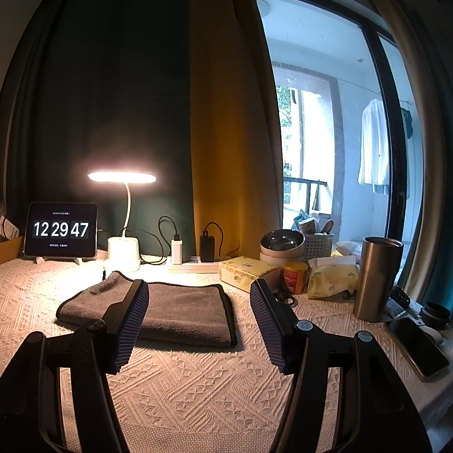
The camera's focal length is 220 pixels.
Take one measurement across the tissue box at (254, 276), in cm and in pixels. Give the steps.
Actual span ≈ 15.1 cm
Edges: (218, 265), (279, 284)
Span in pixels = sqrt((279 - 218)^2 + (284 - 265)^2) = 64 px
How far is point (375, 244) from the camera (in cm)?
28.3
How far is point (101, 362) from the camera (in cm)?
6.1
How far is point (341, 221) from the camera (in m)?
2.063
